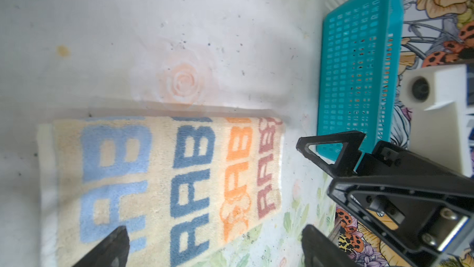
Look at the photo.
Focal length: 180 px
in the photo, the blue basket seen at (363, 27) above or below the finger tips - above
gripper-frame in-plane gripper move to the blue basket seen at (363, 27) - right by 26.1 cm, then up by 10.8 cm
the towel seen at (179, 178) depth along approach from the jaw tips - 5.9 cm
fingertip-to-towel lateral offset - left by 3.0 cm
